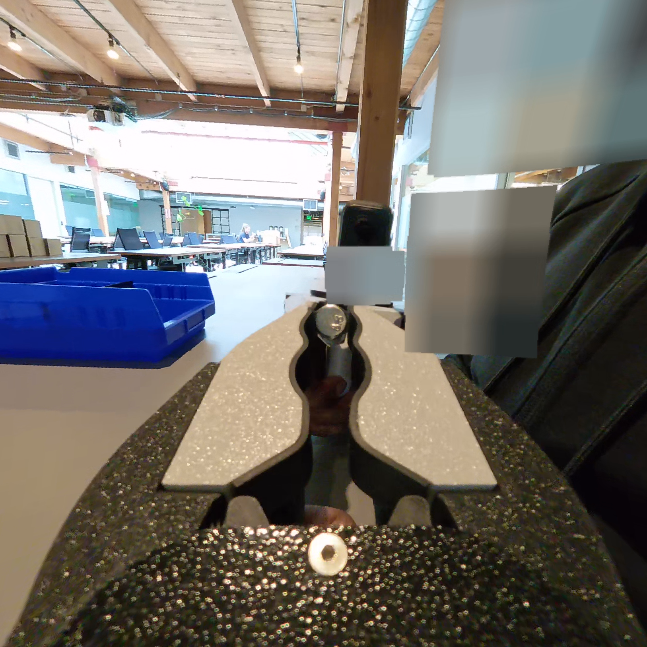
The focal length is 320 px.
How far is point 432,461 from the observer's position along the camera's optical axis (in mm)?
67

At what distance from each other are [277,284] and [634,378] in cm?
142.2

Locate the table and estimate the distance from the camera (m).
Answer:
(53, 431), 0.283 m

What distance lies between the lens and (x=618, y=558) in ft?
0.39

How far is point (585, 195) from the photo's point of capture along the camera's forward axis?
274mm

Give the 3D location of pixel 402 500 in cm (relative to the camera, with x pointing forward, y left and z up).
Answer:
(6.1, -1.6, -3.5)

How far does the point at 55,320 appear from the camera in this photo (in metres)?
0.42

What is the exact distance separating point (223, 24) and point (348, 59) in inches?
61.94

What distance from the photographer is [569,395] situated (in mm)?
161

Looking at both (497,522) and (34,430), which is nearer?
(497,522)

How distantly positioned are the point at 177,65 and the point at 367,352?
6.52 m

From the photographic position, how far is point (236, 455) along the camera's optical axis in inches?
2.69

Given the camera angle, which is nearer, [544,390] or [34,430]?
[544,390]

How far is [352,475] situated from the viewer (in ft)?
0.25

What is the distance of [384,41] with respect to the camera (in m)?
1.54

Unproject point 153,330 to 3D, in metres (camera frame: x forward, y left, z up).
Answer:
(0.426, 0.221, -0.012)

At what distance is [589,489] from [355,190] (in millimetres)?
1761

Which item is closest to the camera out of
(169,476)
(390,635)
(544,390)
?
(390,635)
